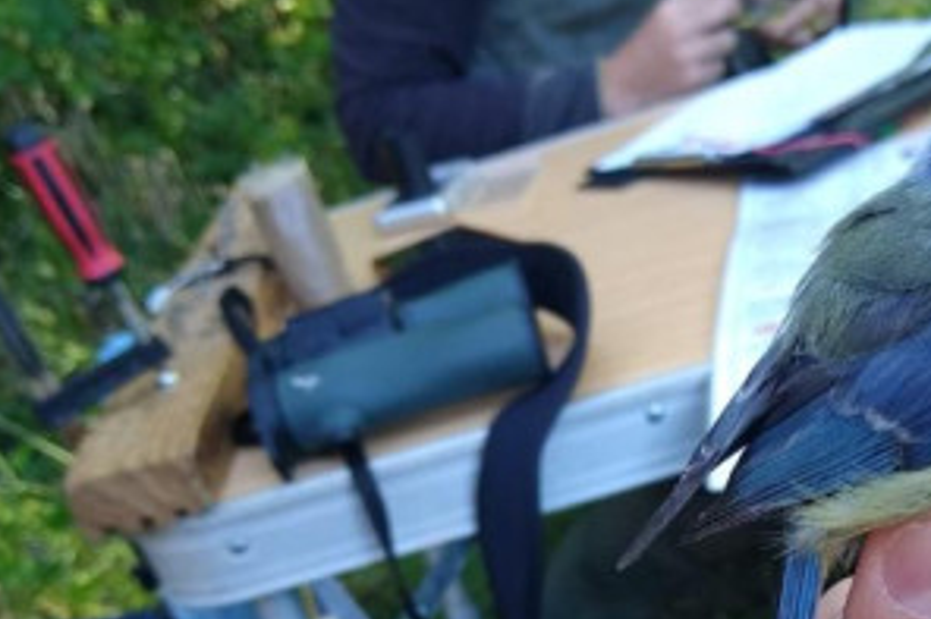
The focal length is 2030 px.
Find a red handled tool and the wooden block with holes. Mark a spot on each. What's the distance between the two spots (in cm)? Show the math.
Red handled tool: pixel (92, 274), depth ≈ 100.7 cm
Wooden block with holes: pixel (187, 413), depth ≈ 91.2 cm
Gap in the image plane ≈ 10.3 cm
Depth gap = 100.7 - 91.2 = 9.5 cm
Total distance = √(gap in the image plane² + depth gap²) = √(10.3² + 9.5²) = 14.0 cm
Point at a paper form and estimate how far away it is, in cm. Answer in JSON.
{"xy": [806, 86], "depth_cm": 121.1}
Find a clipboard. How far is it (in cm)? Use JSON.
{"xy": [850, 111], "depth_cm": 111.2}
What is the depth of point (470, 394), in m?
0.903
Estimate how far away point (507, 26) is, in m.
1.599
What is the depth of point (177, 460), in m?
0.870
